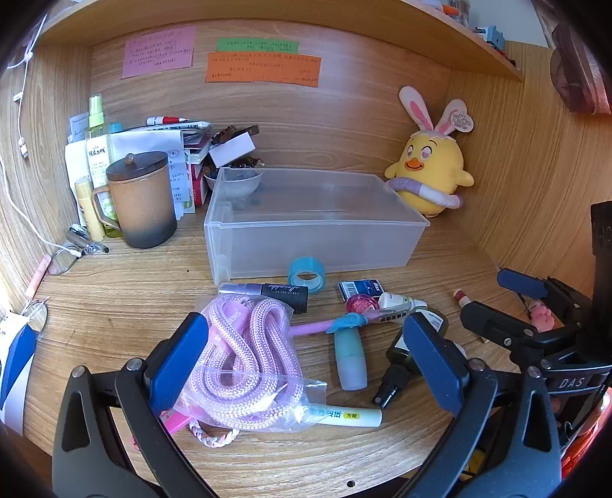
Operator: What's the depth to point (289, 121)? Use inches. Just the number.
Robot: 15.8
Operator: depth from camera for point (212, 250)
Use inches. Just the number.
Robot: 8.4
Operator: Is point (201, 415) more in the foreground than point (454, 258)?
Robot: yes
Operator: Please tell me the depth of point (451, 98) as seen from the camera. Use inches. Just the number.
Robot: 15.3
